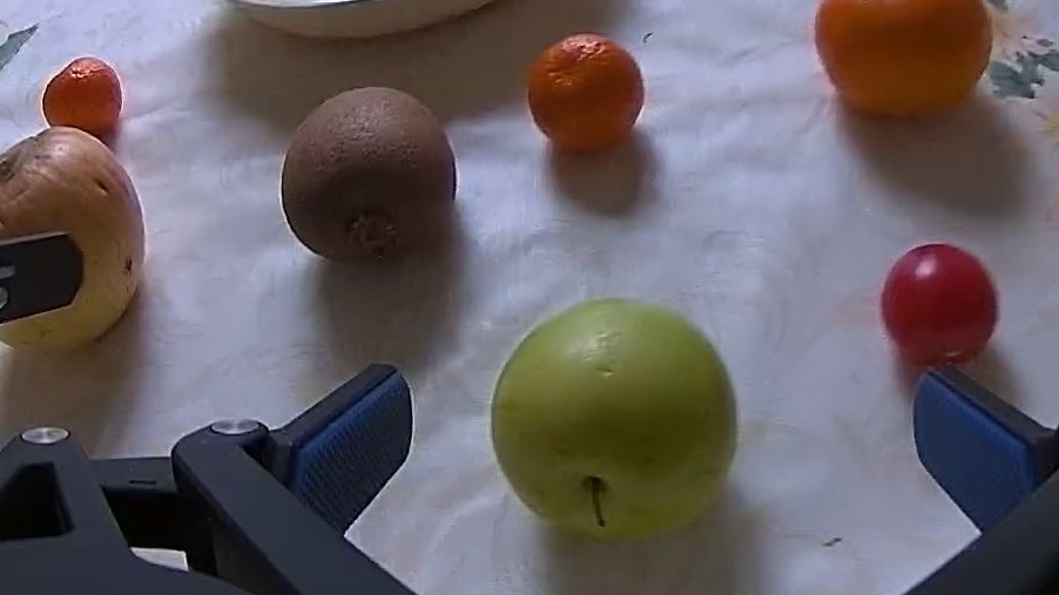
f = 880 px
1. As seen in the photo, which lies farther from the camera: the kiwi or the green apple at [615, 404]?
the kiwi
2. Which object has the greater depth, the cherry tomato at [935, 298] or the large orange at [902, 33]?
It's the large orange.
3. Let me know whether the green apple at [615, 404] exceeds 9.9 cm in width. (yes/no)
No
